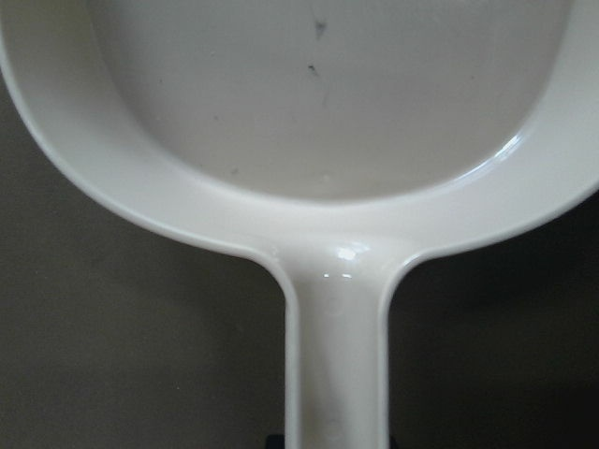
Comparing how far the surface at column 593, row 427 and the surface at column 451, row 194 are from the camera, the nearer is the surface at column 451, row 194.
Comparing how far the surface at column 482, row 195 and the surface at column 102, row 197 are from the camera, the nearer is the surface at column 102, row 197.
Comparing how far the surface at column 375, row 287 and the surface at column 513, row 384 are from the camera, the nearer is the surface at column 375, row 287.
